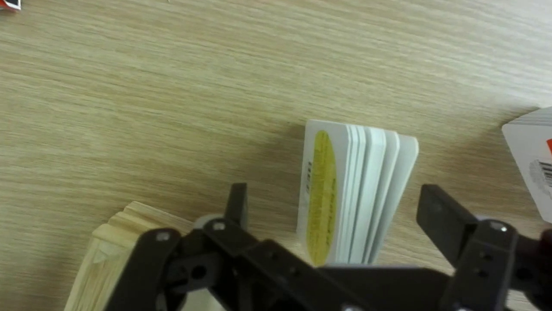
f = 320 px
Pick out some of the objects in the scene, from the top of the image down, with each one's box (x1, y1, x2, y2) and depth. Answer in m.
white card stack: [502, 107, 552, 222]; 0.224 m
white card stack: [297, 120, 419, 266]; 0.138 m

